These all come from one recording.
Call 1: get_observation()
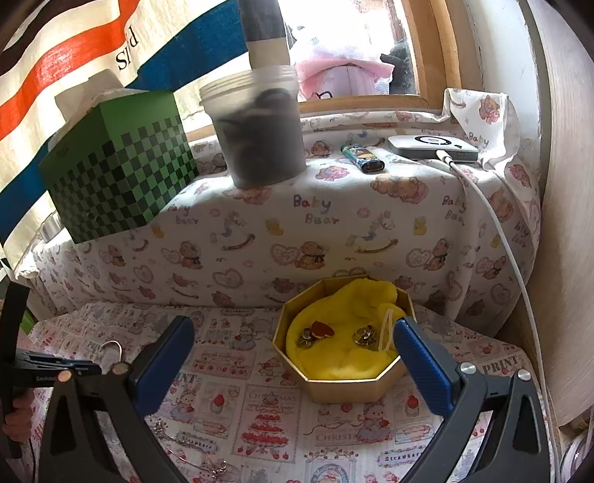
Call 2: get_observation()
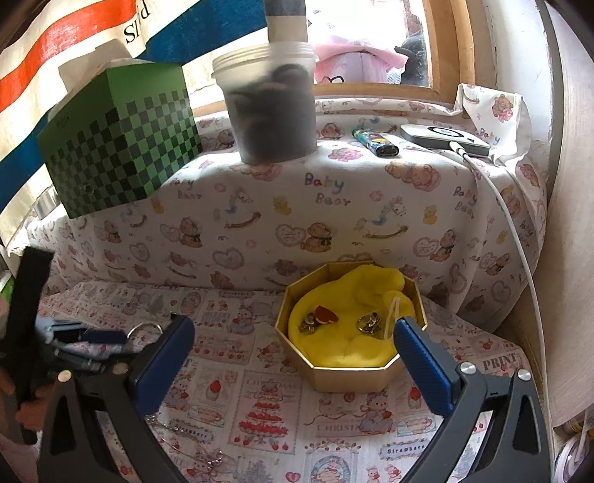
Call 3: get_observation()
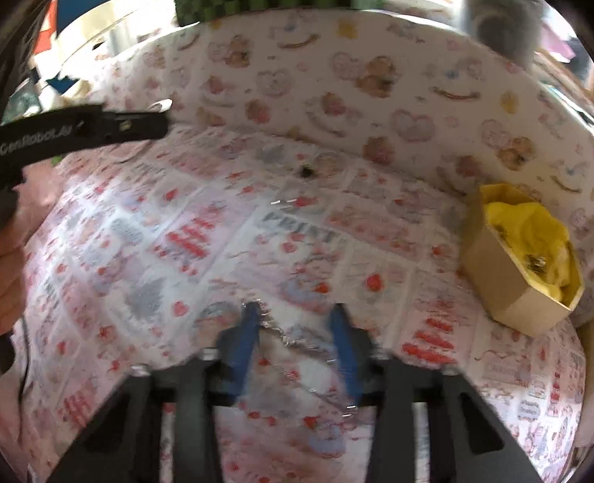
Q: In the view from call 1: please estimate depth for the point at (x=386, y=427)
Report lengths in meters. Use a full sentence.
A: The distance from the camera to the point at (x=386, y=427) is 0.132 m.
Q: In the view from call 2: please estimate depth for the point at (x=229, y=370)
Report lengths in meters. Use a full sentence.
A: Relative to the camera, the point at (x=229, y=370) sits at a depth of 0.188 m.
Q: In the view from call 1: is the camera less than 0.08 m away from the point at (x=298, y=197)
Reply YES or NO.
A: NO
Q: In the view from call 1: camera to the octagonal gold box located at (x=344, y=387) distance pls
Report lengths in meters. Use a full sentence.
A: The depth of the octagonal gold box located at (x=344, y=387) is 0.140 m.
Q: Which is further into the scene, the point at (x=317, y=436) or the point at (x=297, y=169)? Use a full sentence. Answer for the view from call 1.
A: Between the point at (x=317, y=436) and the point at (x=297, y=169), the greater distance from the camera belongs to the point at (x=297, y=169).
